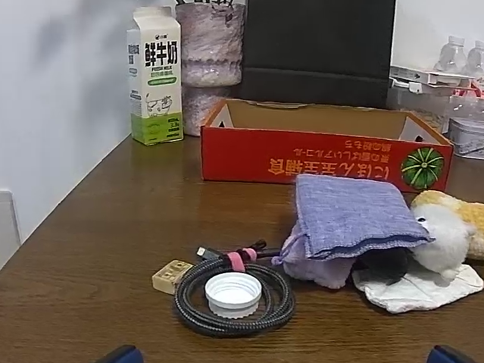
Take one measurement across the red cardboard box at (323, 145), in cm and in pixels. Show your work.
Actual size ≈ 32.3 cm
Endpoints: (201, 138), (451, 153)
Apparent size = √((451 − 201)² + (153 − 138)²) = 250 px
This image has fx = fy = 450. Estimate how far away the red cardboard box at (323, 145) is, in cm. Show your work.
Depth = focal length × actual size / apparent size = 450 × 32.3 / 250 = 58.1 cm
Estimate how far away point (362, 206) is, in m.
0.36
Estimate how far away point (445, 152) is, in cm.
54.7
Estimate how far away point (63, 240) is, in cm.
40.6
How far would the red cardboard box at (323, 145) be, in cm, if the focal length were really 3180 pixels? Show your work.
Depth = focal length × actual size / apparent size = 3180 × 32.3 / 250 = 410.9 cm
